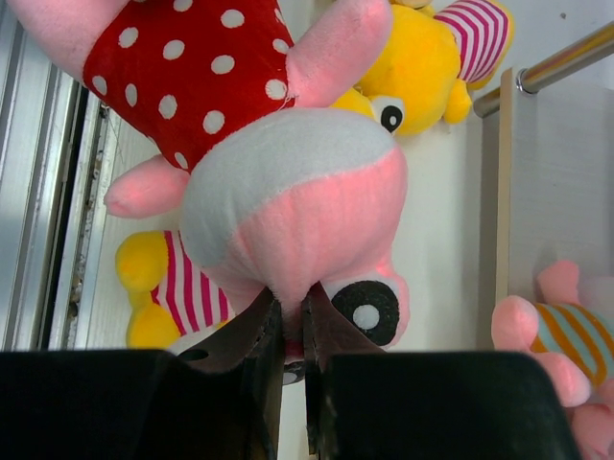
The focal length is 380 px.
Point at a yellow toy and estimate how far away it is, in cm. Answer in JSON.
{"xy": [176, 302], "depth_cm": 27.8}
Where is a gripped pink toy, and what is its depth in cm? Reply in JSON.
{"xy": [289, 184], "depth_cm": 11.7}
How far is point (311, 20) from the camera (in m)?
0.396
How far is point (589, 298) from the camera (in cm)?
33.4
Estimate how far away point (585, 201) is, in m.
0.395
